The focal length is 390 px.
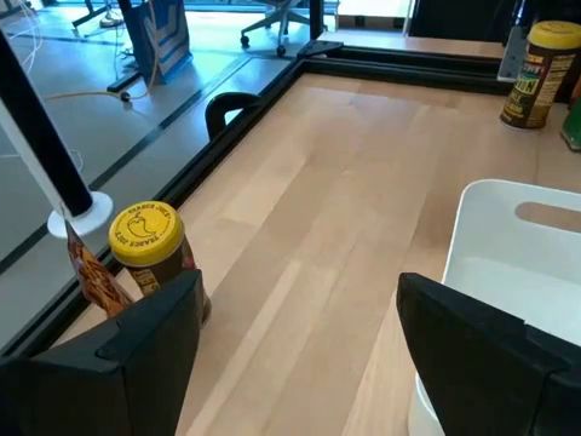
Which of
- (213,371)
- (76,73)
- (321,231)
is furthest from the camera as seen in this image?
(76,73)

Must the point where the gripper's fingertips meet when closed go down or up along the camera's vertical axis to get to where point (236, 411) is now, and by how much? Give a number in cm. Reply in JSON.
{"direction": "down", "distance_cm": 11.6}

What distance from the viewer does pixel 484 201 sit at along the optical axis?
0.316 meters

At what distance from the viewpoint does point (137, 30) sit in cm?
247.6

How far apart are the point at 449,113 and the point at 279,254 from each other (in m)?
0.317

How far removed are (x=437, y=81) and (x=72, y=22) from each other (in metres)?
4.270

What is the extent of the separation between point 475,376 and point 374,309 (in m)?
0.257

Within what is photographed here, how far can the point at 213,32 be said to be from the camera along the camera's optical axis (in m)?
3.261

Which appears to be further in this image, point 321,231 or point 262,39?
point 262,39

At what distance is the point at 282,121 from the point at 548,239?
1.124 feet

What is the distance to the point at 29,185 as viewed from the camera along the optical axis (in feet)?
6.193

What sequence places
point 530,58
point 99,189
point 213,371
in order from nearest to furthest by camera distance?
point 213,371, point 530,58, point 99,189

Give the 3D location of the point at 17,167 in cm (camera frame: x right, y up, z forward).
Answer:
(-150.0, 27.7, 201.4)

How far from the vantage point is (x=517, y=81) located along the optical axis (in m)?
0.469

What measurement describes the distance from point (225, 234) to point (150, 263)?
15.4 cm

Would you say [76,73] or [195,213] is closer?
[195,213]

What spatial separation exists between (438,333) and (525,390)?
0.024 meters

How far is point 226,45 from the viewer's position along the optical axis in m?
3.027

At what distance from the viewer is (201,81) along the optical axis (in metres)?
2.609

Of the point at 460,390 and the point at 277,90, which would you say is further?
the point at 277,90

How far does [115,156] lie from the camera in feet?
6.687

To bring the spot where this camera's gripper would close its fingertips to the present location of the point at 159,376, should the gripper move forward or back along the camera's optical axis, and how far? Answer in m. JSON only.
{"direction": "back", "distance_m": 0.038}

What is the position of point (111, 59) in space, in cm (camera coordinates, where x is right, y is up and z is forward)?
(-143.5, 126.9, 302.5)

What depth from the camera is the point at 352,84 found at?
0.606 metres

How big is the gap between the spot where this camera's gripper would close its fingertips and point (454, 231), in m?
0.194

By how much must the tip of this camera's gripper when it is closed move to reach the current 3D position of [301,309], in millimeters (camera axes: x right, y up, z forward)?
(9, -56, 219)

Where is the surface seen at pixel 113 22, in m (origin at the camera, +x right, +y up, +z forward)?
(-1.642, 1.809, 3.482)
